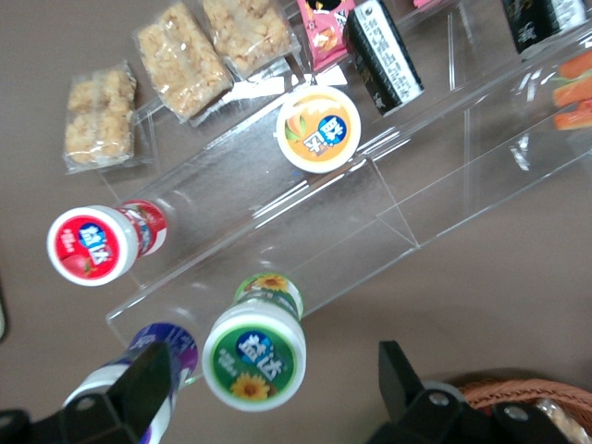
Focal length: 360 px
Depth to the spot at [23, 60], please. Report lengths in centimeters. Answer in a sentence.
The spot at [23, 60] appears at a camera distance of 38.9 centimeters.
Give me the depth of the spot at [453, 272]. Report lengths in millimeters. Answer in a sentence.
The range from the camera to the spot at [453, 272] is 413 millimeters.
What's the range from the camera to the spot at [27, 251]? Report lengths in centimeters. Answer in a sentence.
Along the camera's viewing axis, the spot at [27, 251] is 42.0 centimeters out.
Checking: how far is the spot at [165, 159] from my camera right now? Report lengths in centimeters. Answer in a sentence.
The camera sees the spot at [165, 159] at a depth of 40.0 centimeters.
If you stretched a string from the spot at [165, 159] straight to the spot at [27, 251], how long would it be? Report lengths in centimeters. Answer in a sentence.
The Euclidean distance from the spot at [165, 159] to the spot at [27, 251] measures 20.3 centimeters.
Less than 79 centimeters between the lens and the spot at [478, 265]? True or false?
True.
